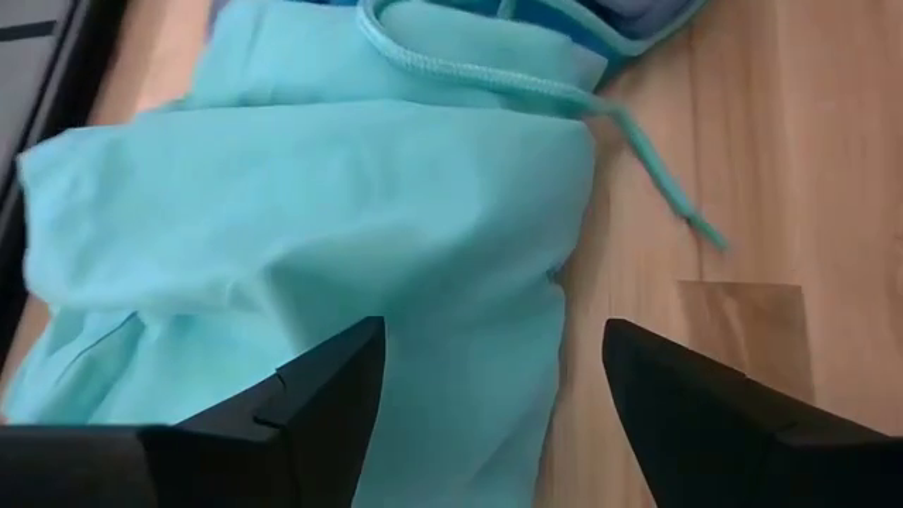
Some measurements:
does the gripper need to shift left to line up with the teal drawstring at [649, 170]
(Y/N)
N.

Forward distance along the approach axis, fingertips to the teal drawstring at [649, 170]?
Roughly 8.6cm ahead of the tips.

